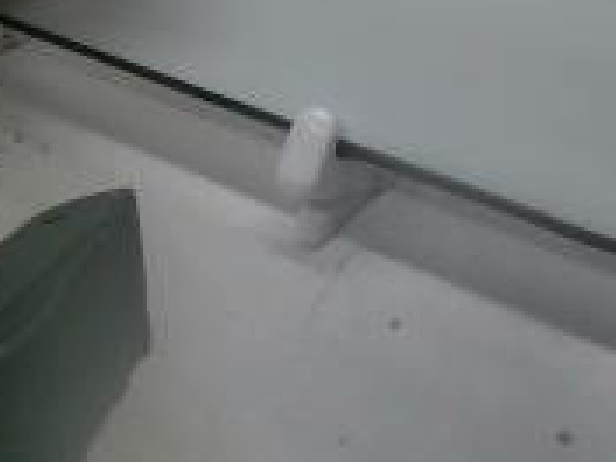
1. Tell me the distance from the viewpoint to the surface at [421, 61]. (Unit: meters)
It's about 0.175 m away.
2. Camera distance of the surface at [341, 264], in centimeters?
I'd estimate 19.6 cm.
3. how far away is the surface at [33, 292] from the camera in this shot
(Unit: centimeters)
7.5 cm or so.
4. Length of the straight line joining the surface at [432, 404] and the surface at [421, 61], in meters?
0.077 m or so.
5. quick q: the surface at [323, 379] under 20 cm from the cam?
Yes
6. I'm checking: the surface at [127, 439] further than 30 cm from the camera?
No
